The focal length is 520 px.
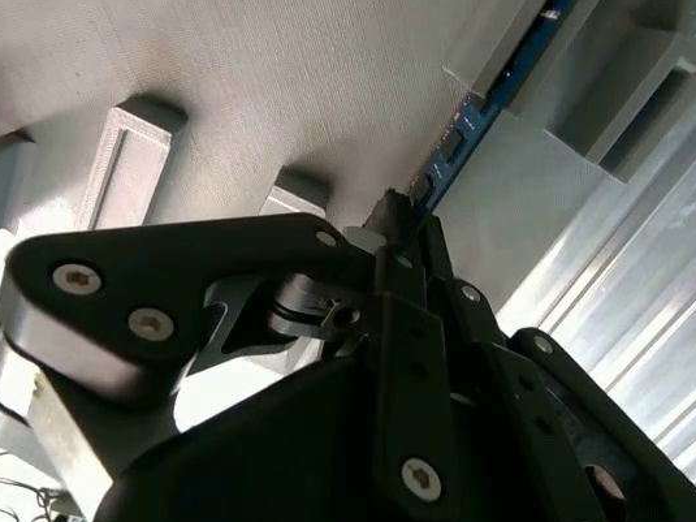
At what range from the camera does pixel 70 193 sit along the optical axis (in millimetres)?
163

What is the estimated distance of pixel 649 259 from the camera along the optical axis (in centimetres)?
17.7

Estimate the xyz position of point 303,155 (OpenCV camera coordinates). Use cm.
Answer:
(-1.3, -3.2, 15.5)

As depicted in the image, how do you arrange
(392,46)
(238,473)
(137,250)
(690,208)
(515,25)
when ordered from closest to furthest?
(238,473) < (137,250) < (515,25) < (392,46) < (690,208)

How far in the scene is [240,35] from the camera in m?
0.140

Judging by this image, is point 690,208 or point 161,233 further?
point 690,208

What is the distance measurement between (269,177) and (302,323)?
0.063 meters

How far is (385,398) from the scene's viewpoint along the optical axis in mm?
75

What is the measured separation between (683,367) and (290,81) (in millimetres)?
185

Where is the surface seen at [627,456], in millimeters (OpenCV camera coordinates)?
(51, 36, 92)

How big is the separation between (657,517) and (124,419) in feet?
0.279

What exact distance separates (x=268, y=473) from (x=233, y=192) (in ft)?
0.362

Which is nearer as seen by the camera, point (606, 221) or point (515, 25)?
point (515, 25)

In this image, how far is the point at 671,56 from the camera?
0.119m

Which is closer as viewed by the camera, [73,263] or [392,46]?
[73,263]

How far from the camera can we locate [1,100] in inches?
5.91

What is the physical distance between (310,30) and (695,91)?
0.099 metres

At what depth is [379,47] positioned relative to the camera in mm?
141

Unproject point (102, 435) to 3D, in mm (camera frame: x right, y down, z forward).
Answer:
(-33, 23, 69)

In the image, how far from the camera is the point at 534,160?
0.156 metres

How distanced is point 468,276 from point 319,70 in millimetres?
83

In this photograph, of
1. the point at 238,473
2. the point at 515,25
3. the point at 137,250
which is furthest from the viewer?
the point at 515,25

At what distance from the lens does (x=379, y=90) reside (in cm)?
14.6
